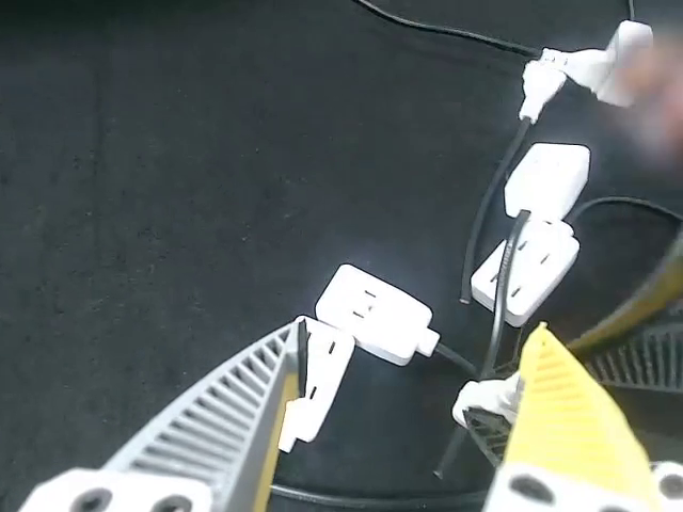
**Question:** Which side of the outlet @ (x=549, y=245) do I nudge, left or right, so it ends up closer to the middle of the image?
(1) left
(2) right
**Answer:** 2

**Question:** Is the outlet closer to the image's right edge than to its left edge?
(1) no
(2) yes
**Answer:** 2

